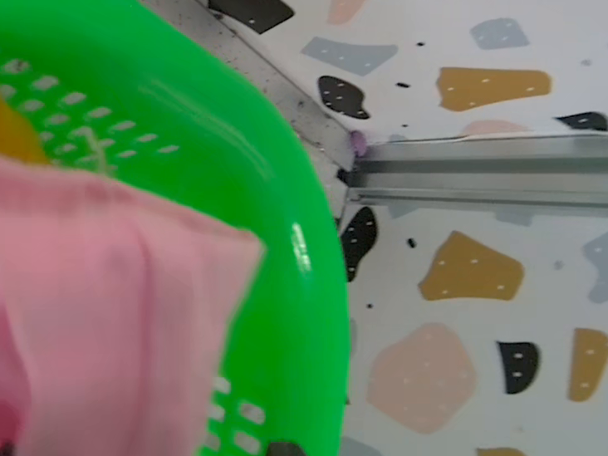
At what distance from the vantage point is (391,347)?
37.6cm

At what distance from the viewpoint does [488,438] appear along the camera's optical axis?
33.7 cm

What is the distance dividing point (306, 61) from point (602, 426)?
0.211m

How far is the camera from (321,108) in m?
0.356

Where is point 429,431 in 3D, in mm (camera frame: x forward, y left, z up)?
(352, -62, -101)

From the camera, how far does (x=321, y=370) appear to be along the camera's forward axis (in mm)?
161

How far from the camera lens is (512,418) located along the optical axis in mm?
334

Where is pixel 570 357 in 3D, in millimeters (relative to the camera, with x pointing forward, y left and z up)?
(329, -122, -56)

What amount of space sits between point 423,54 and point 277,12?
0.071m

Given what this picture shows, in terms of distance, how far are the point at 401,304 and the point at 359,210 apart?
6.9cm

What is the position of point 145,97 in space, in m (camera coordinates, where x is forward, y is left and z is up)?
(0.117, 0.035, 0.027)

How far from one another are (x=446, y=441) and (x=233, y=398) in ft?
0.688

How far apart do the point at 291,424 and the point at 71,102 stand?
9.8 cm

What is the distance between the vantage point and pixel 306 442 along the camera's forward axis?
0.159 metres

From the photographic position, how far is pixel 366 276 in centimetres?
39.9

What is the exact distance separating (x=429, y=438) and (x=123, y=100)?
11.31 inches

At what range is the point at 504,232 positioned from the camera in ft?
1.190

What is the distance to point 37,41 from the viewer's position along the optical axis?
96mm
